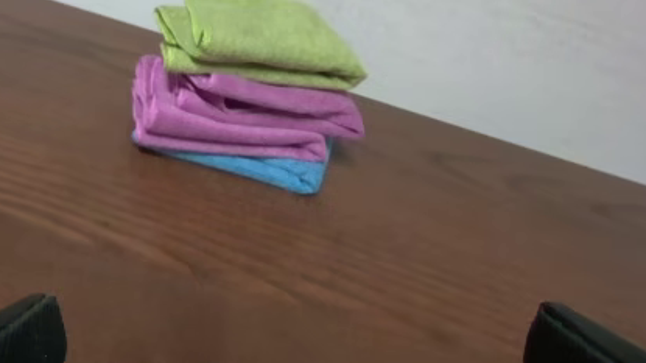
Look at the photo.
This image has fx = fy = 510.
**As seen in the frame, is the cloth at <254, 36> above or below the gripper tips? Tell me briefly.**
In the frame, the cloth at <254, 36> is above the gripper tips.

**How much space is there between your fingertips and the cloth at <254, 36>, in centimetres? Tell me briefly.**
From the fingertips, the distance to the cloth at <254, 36> comes to 31 cm.

